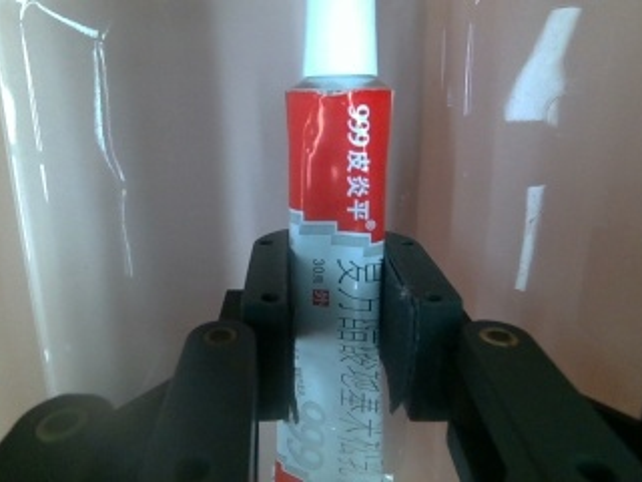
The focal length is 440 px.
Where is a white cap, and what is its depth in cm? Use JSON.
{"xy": [342, 37], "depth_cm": 8.3}
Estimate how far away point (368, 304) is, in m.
0.092
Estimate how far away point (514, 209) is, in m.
0.161
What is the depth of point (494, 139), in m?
0.154
